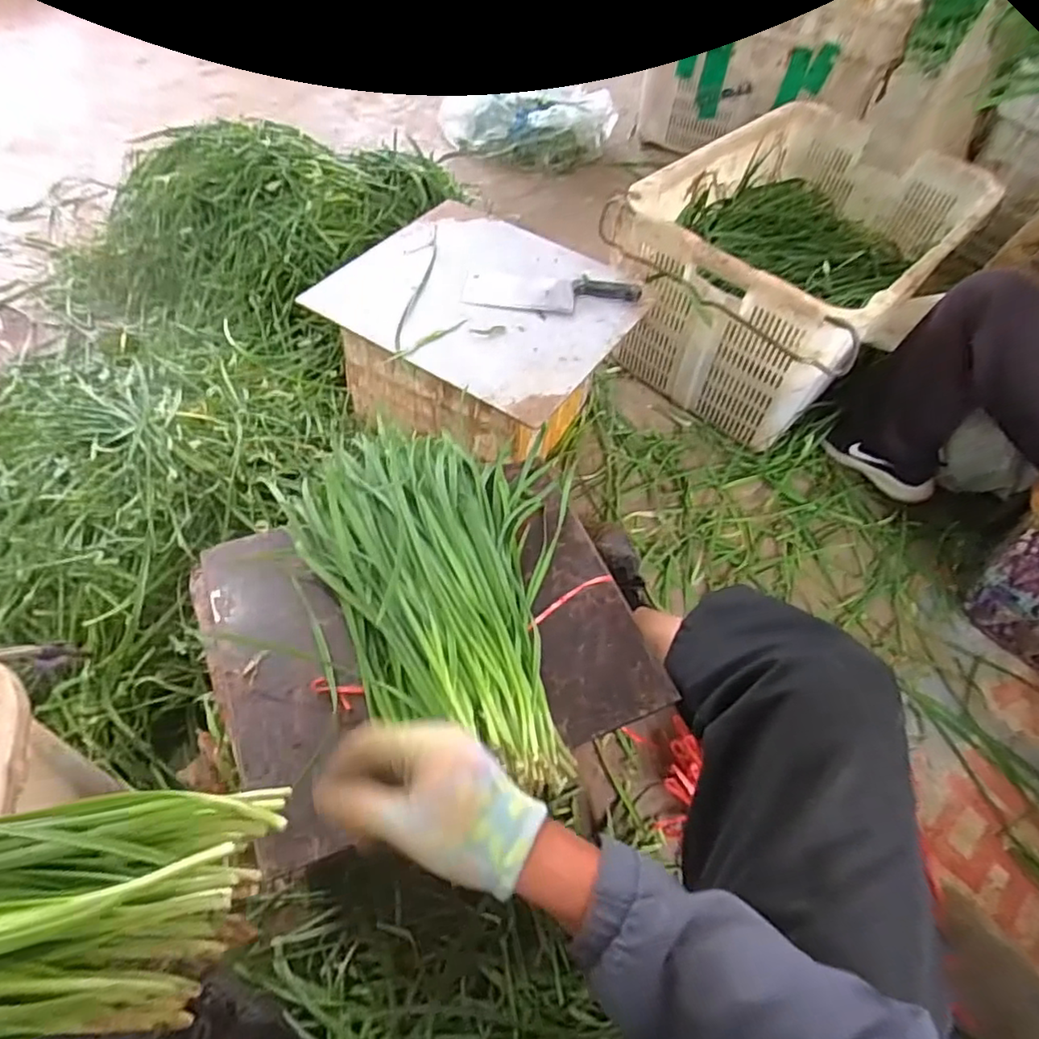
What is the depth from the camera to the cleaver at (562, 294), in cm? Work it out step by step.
Edges: (462, 291), (641, 297)
Physical size across the view ≈ 29.0 cm
Apparent size = √((641 - 462)² + (297 - 291)²) = 179 px
Focal length ≈ 630 px
Distance from the camera = focal length × physical size / apparent size = 630 × 29.0 / 179 = 102.1 cm
